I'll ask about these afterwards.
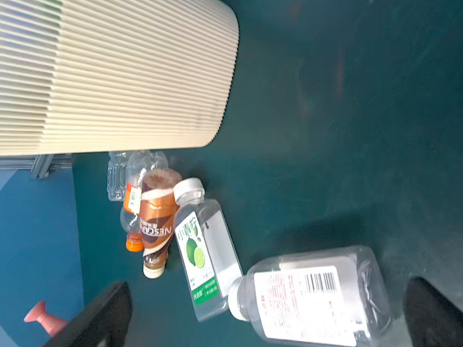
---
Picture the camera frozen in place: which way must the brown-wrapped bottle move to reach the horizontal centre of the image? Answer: right
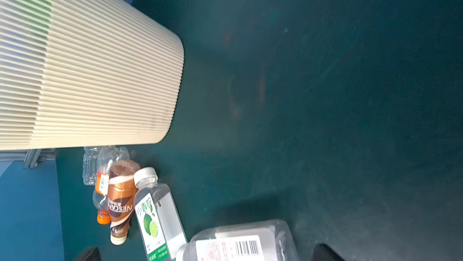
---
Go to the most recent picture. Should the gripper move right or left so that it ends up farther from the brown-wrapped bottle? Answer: right
